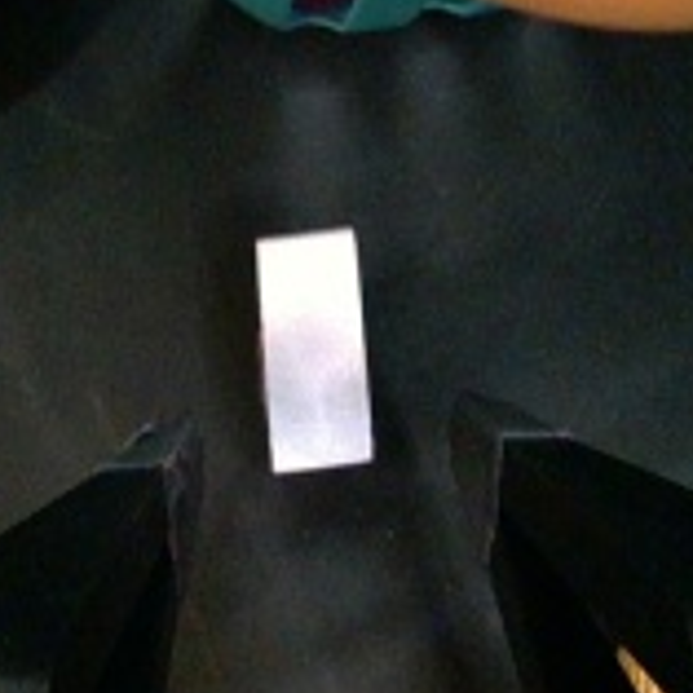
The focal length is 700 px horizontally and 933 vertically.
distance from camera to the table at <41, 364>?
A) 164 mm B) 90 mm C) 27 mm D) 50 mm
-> A) 164 mm
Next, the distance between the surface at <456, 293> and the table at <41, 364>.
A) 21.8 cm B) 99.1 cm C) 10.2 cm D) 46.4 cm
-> C) 10.2 cm
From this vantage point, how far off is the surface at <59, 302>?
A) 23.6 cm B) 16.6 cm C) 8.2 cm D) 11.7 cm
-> B) 16.6 cm
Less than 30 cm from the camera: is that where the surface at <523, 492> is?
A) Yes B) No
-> A) Yes
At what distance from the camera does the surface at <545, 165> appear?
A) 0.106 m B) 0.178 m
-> B) 0.178 m
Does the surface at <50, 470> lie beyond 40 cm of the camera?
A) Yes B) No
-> B) No
